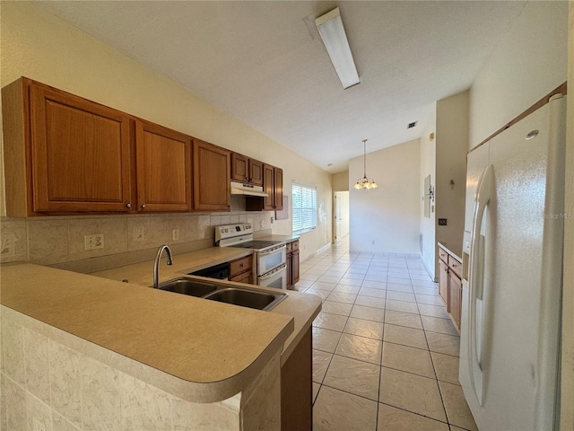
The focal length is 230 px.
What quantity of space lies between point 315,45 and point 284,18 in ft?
1.41

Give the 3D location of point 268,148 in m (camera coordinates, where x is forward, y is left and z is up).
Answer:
(4.16, 0.34, 1.23)

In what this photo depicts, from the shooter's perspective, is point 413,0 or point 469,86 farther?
point 469,86

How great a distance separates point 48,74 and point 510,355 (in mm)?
2990

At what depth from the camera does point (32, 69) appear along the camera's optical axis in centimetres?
141

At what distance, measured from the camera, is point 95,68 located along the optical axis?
5.60ft

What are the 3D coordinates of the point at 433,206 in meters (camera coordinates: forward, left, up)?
(4.31, -2.80, 0.16)

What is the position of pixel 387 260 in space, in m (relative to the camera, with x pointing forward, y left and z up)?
(5.92, -2.65, -1.19)

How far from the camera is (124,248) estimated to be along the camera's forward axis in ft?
6.25

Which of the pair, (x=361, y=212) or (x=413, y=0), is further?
(x=361, y=212)

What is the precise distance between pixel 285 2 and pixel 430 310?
3684mm

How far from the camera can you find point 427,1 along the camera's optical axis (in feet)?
5.99

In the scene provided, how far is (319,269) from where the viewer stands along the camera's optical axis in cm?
512

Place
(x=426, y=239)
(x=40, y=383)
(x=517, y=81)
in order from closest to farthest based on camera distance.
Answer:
(x=40, y=383), (x=517, y=81), (x=426, y=239)

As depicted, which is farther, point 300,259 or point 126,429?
point 300,259

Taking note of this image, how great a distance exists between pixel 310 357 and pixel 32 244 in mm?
1836

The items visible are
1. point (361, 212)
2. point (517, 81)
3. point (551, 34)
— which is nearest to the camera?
point (551, 34)

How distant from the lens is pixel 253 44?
1891 millimetres

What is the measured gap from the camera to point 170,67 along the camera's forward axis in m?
2.10

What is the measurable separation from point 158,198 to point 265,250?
4.30 feet

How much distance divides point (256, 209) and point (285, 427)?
2706mm

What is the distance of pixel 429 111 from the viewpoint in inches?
174

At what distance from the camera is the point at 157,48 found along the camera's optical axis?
1.85 meters
